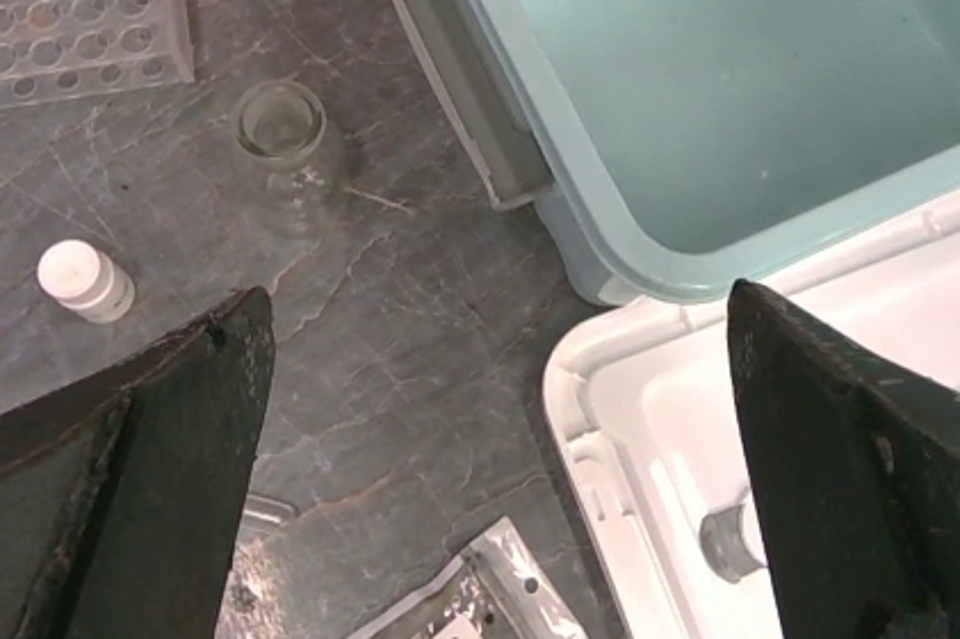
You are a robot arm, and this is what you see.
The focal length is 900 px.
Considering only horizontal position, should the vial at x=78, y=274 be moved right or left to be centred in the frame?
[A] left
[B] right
[B] right
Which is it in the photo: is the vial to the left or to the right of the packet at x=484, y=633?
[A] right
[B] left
[B] left
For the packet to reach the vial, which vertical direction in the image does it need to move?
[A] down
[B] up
[B] up
